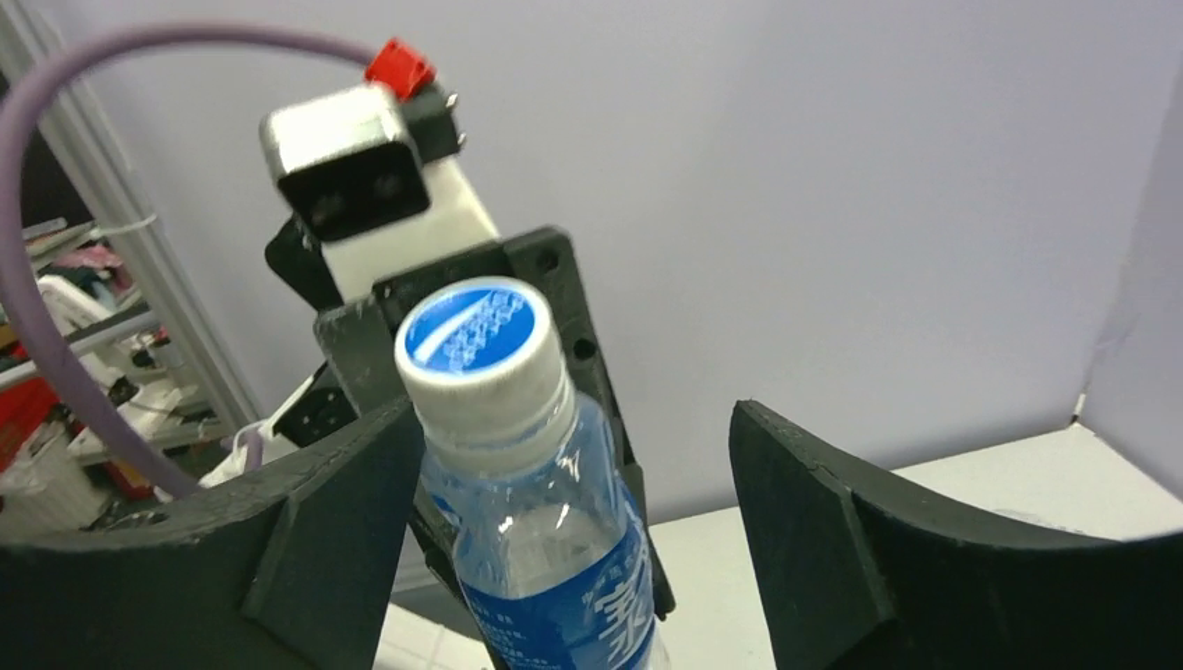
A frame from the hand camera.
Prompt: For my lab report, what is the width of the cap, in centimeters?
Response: 3.0

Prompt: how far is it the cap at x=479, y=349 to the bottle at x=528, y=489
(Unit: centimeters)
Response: 3.5

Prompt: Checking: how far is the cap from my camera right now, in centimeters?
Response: 11.2

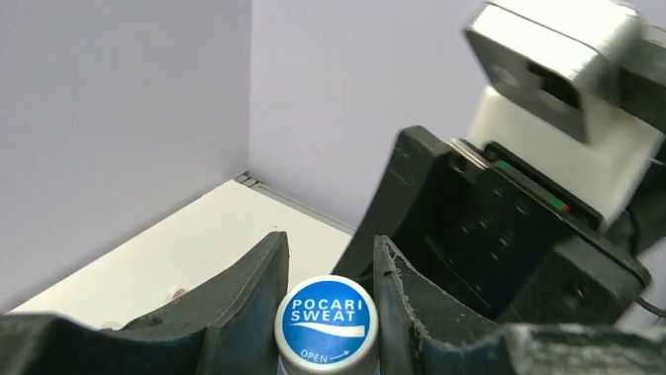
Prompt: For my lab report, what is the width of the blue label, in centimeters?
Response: 2.4

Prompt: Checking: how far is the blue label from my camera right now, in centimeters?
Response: 11.9

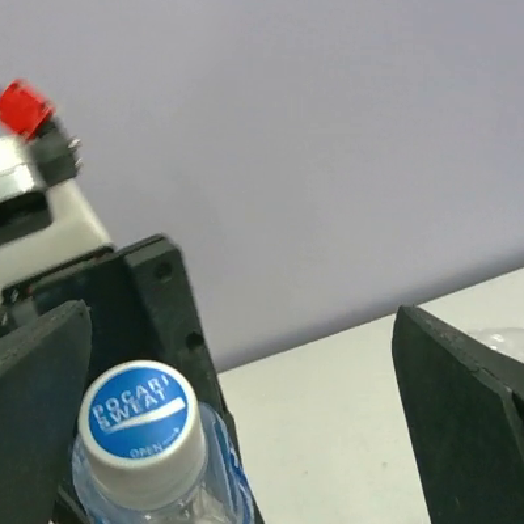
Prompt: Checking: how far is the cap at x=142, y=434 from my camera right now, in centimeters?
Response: 14.1

